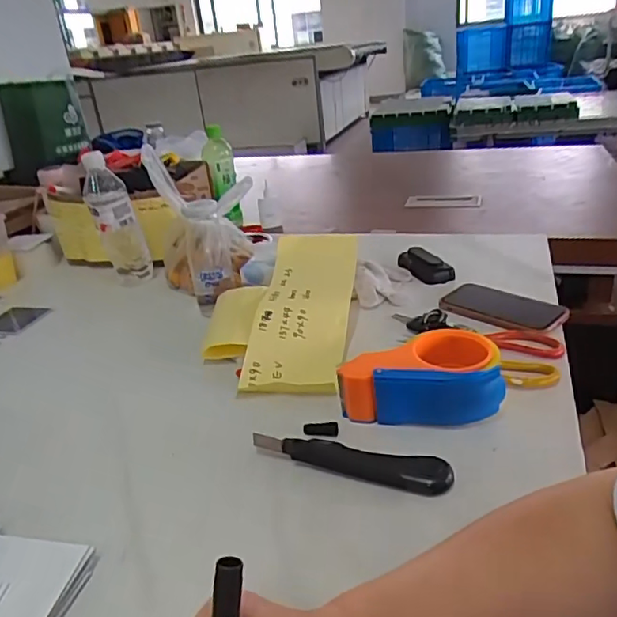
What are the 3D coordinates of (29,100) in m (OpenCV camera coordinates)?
(-0.695, -0.519, 1.387)

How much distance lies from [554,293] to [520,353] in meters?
0.427

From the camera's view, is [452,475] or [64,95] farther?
[64,95]

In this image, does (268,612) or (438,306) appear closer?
(268,612)

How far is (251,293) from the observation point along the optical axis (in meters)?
0.739

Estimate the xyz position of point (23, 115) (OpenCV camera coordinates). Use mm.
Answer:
(-721, -489, 1407)

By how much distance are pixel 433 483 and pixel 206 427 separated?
0.781 feet

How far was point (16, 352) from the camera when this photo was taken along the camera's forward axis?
0.780m

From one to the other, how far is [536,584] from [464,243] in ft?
2.420

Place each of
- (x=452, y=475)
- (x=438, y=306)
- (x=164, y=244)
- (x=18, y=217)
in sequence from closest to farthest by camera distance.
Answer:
(x=452, y=475) → (x=438, y=306) → (x=164, y=244) → (x=18, y=217)

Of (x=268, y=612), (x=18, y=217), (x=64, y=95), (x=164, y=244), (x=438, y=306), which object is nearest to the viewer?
(x=268, y=612)

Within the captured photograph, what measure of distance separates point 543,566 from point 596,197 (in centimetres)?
102.4

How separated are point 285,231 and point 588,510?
34.14 inches

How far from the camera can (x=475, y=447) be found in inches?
20.31

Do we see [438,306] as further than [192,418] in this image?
Yes

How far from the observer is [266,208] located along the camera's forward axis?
1136 mm

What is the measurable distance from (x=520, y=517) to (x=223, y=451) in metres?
0.287

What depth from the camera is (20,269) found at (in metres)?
1.010

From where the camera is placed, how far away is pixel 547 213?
3.723ft

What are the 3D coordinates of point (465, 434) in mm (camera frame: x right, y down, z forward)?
(150, 120, 531)

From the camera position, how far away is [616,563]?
13.34 inches

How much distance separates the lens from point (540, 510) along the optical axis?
36.4 cm

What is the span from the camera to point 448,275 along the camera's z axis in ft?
2.738
